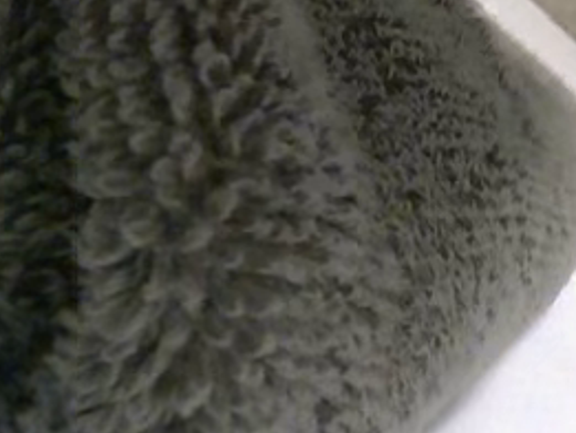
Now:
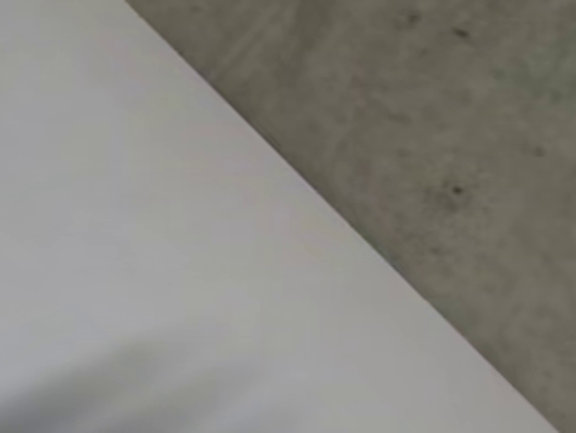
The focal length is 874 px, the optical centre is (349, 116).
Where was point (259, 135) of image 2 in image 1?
out of view
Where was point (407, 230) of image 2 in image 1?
out of view
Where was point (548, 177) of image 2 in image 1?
out of view
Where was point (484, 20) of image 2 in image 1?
out of view
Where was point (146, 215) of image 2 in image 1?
out of view
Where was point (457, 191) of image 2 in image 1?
out of view
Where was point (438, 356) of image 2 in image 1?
out of view
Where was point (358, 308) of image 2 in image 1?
out of view
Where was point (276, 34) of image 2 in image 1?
out of view
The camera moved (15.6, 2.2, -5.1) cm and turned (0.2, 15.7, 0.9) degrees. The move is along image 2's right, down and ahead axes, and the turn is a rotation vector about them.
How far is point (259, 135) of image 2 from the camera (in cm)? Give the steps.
In image 1: out of view, so can't triangulate
Depth by eye ~ 69.8 cm
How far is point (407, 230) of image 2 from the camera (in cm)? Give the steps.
In image 1: out of view, so can't triangulate
Depth by eye ~ 66.9 cm
